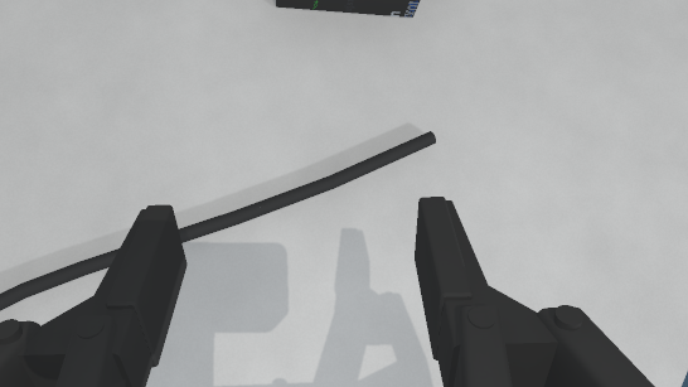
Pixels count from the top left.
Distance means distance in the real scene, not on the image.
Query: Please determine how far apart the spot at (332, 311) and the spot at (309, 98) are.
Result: Straight line: 9.2 cm.
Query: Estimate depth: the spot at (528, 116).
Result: 25.3 cm or so.
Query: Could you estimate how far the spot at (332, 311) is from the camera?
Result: Depth: 21.8 cm.
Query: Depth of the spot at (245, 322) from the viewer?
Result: Roughly 21.3 cm from the viewpoint.
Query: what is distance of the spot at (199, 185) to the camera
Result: Looks like 22.5 cm.
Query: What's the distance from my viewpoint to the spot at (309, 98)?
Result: 24.2 cm, roughly.
